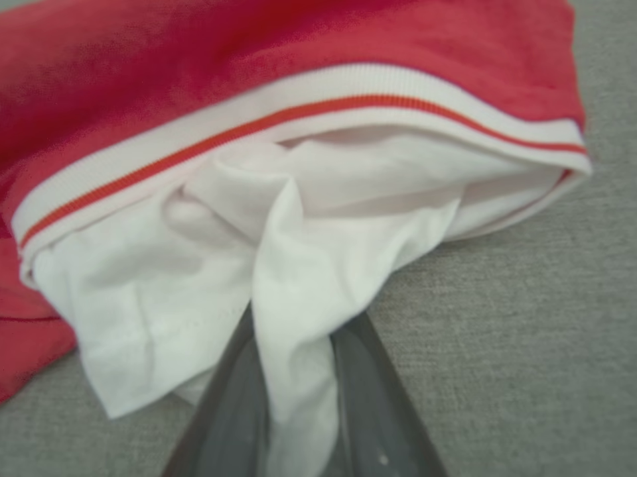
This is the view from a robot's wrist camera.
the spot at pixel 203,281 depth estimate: 8.7 centimetres
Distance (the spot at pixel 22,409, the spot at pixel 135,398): 5.8 centimetres
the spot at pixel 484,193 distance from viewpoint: 8.8 centimetres
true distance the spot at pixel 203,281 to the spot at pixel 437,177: 6.5 centimetres
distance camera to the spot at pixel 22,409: 9.4 centimetres
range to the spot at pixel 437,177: 7.8 centimetres
